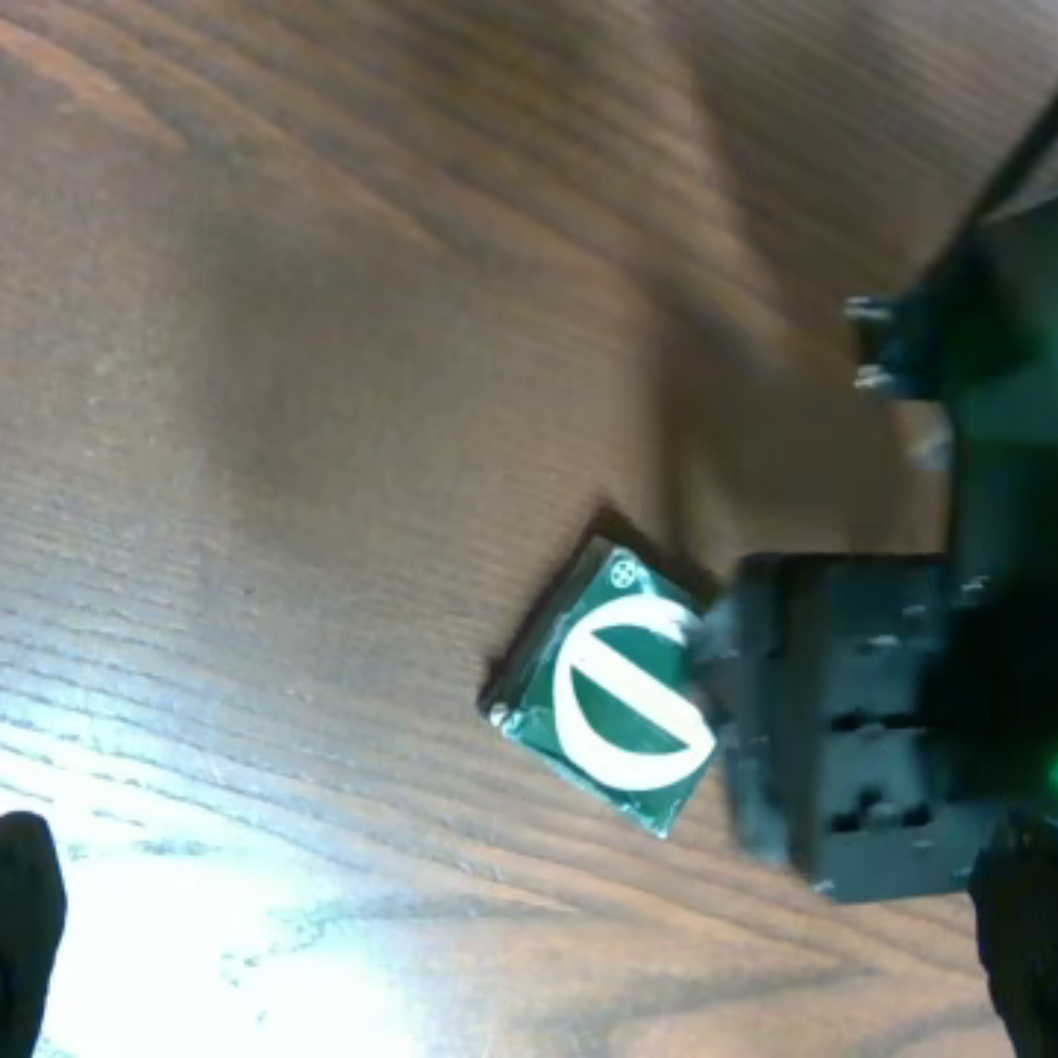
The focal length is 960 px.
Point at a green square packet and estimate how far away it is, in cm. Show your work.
Position in the image: (592, 689)
Endpoints: (568, 774), (686, 592)
Apparent size = sqrt((686 - 568)^2 + (774 - 592)^2) = 217 px
Actual size ≈ 6.2 cm
Distance = focal length * actual size / apparent size = 960 * 6.2 / 217 = 27.4 cm
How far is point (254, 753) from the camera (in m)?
0.26
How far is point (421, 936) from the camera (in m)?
0.28
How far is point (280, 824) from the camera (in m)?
0.27
